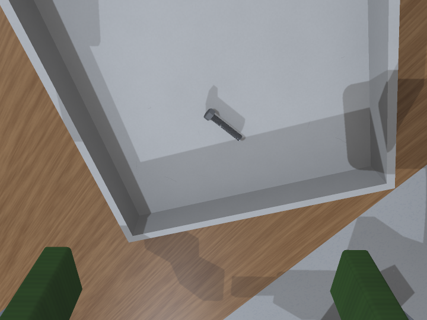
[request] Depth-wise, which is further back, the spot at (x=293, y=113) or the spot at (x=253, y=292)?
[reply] spot at (x=253, y=292)
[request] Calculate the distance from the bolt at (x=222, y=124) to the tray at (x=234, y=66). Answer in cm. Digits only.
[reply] 2.4
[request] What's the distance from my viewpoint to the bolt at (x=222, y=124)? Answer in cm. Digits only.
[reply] 13.1
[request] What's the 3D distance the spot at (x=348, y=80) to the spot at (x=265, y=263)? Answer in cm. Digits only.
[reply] 11.3
